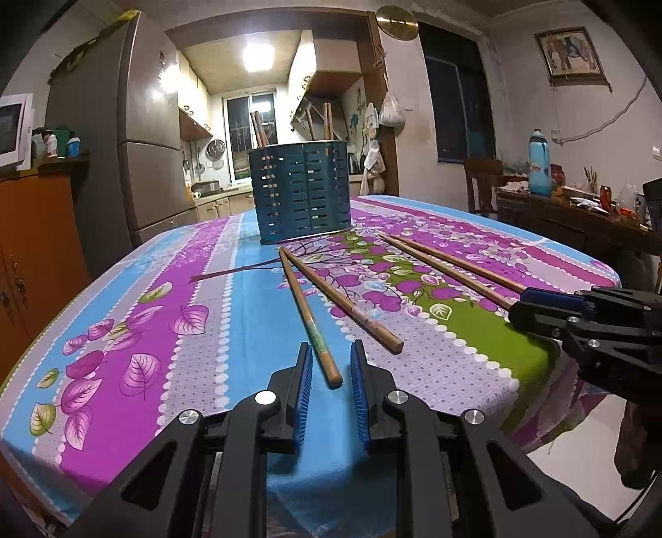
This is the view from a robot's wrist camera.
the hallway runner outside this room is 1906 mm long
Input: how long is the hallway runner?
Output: 1906 mm
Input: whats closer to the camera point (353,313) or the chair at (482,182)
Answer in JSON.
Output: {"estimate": "point (353,313)"}
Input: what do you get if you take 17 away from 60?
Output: 43
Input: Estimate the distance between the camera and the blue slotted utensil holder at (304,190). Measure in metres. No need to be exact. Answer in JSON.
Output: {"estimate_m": 0.34}
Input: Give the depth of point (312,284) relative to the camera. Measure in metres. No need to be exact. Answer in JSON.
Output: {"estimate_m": 0.22}
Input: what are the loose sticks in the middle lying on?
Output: a table with a colorful patterned tablecloth
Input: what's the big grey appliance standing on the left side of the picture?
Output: a fridge
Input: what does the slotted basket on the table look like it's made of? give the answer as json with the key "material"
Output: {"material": "plastic"}
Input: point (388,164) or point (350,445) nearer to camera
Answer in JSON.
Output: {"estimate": "point (350,445)"}
